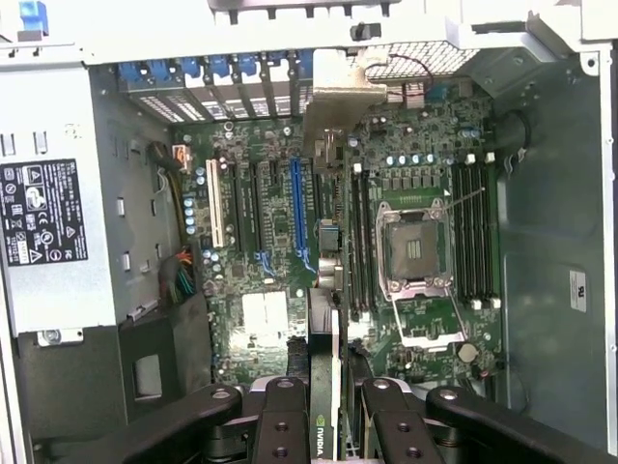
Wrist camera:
pixel <172, 446> depth (from camera) ... 8.7 centimeters.
3D dist pixel <602, 68> to pixel <283, 445> ... 29.3 centimeters.
pixel <58, 189> depth from viewpoint ... 23.6 centimeters.
pixel <602, 68> range from camera ... 24.1 centimeters.
pixel <283, 445> or pixel <42, 198> nearer camera ... Pixel <283, 445>.
